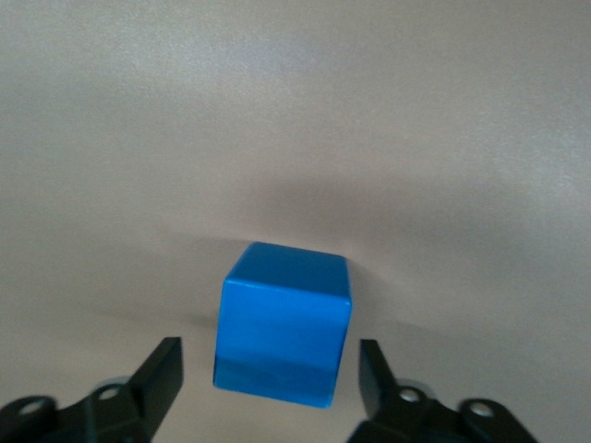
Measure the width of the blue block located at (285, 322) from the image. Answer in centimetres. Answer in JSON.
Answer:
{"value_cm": 4.8}
